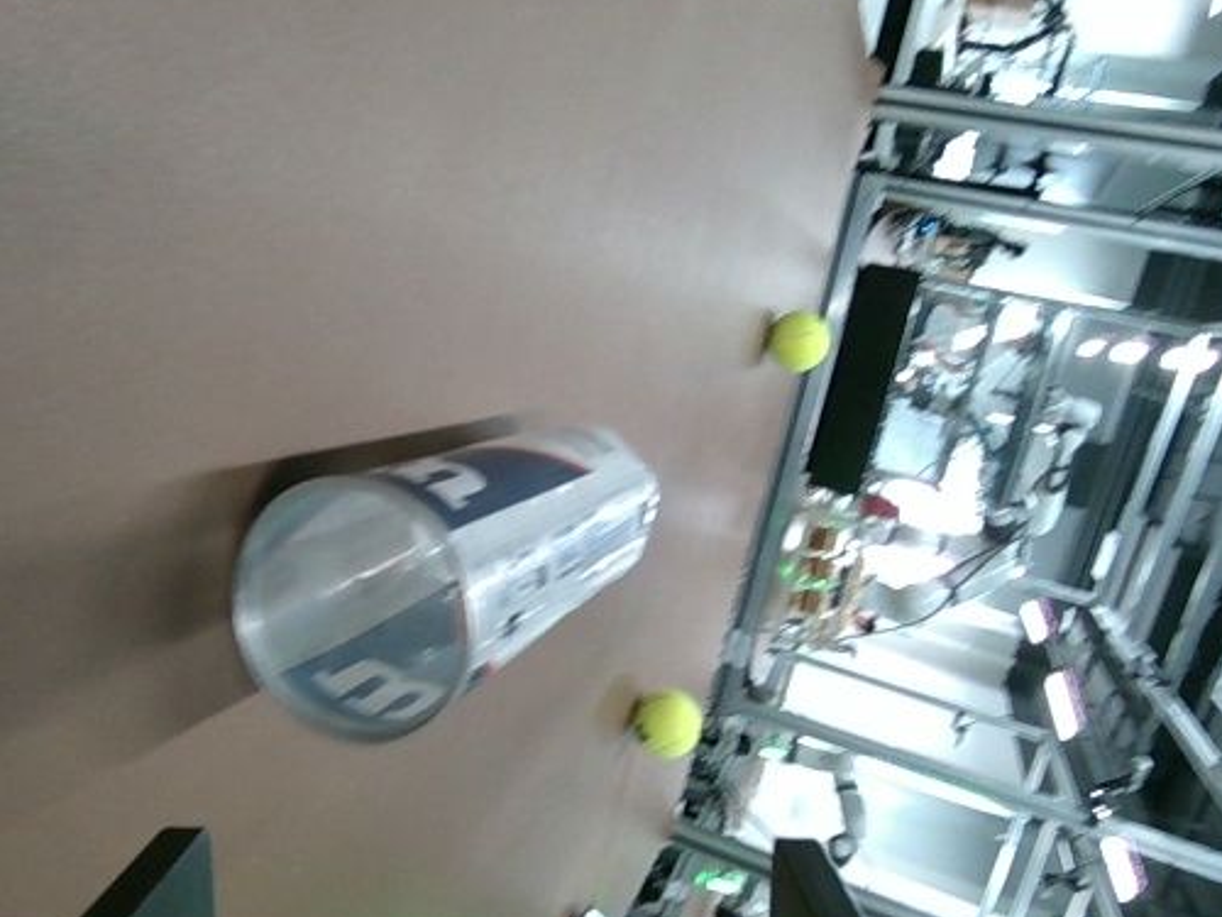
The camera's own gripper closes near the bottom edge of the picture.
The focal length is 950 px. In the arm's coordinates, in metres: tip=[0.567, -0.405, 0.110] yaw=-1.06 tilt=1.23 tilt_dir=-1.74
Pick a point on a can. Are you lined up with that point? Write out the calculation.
Can: pixel (436, 570)
Spot straight below the gripper: (3, 684)
Offset right in the image ≈ 0.087 m
Offset up in the image ≈ -0.023 m, after correcting for the viewing angle (in raw pixels, the point is above the landing spot)
Image right, in the arm's axes = (cos(yaw), sin(yaw)) = (cos(-1.06), sin(-1.06)) = (0.489, -0.872)
Image up, in the arm's axes = (-sin(yaw), cos(yaw)) = (0.872, 0.489)
Move = offset right · image right + offset up · image up = 0.087 · (0.489, -0.872) + (-0.023) · (0.872, 0.489) = (0.022, -0.087) m
Goal = tip + move = (0.567, -0.405) + (0.022, -0.087) = (0.589, -0.492) m
Distance to move = √(0.022² + (-0.087)²) = 0.090 m
Lined up (within 0.02 m)? 0.090 ≥ 0.02, so no
